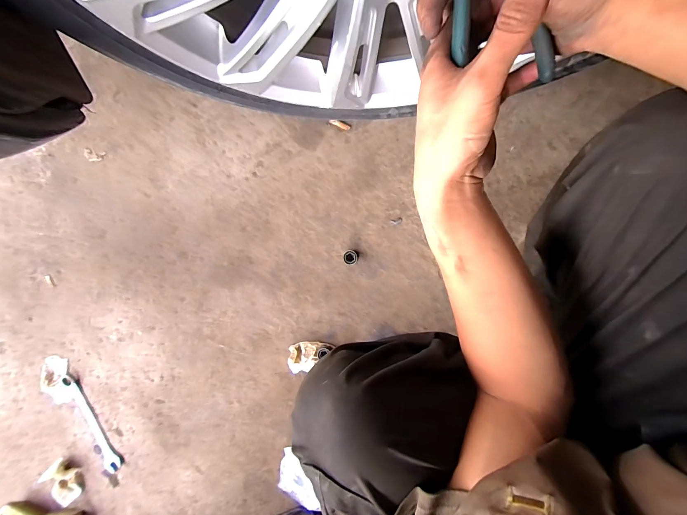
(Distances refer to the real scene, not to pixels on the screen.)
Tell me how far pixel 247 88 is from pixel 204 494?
92.0cm

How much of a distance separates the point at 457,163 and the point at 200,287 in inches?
25.43

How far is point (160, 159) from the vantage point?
655mm

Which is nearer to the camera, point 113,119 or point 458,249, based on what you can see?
point 458,249

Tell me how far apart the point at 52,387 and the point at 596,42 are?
3.940 ft

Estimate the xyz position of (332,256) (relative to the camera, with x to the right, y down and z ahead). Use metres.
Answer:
(-0.024, -0.001, 0.628)

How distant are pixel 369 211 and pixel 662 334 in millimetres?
454

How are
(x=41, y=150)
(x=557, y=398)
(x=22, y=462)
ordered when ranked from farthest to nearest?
(x=22, y=462)
(x=41, y=150)
(x=557, y=398)

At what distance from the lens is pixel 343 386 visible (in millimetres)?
230

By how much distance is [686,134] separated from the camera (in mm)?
190

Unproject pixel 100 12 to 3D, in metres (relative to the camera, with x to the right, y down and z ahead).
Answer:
(-0.204, -0.206, 0.248)

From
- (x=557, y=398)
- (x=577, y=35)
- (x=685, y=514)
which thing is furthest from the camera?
(x=557, y=398)

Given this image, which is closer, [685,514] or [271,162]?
[685,514]

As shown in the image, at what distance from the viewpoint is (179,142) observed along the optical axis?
0.646m

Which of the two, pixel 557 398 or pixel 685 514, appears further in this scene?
pixel 557 398

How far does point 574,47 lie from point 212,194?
631mm

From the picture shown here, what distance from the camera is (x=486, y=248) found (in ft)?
0.745

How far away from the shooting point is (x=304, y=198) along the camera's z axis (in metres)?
0.623

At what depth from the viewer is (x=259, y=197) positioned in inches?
25.14

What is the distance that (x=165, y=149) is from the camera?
0.653m

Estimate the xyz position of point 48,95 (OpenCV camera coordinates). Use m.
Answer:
(-0.289, -0.159, 0.289)

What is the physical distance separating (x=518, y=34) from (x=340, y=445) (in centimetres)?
28.0

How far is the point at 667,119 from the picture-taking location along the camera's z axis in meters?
0.197
